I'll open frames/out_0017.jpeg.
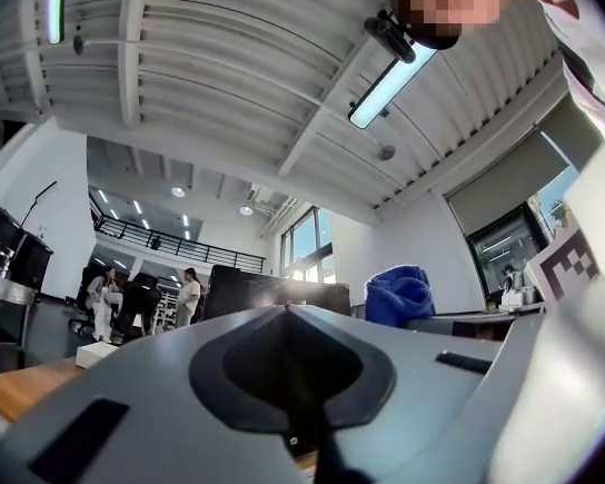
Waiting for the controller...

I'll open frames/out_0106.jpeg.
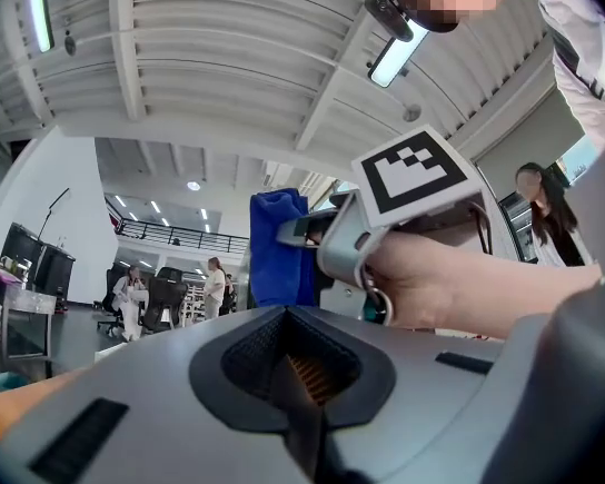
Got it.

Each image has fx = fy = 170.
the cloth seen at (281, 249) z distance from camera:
18.0 cm
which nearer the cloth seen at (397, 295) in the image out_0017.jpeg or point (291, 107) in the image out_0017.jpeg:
the cloth seen at (397, 295) in the image out_0017.jpeg
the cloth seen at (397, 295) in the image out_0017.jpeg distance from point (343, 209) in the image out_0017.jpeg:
252.8 cm
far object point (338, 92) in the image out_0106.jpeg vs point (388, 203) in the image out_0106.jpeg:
point (338, 92) in the image out_0106.jpeg
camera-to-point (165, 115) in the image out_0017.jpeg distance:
119.2 cm
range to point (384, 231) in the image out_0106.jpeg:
10.5 cm
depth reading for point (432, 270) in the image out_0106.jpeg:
10.5 cm
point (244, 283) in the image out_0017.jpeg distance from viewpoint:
37.7 cm
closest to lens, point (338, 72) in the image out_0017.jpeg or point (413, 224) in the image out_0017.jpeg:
point (338, 72) in the image out_0017.jpeg
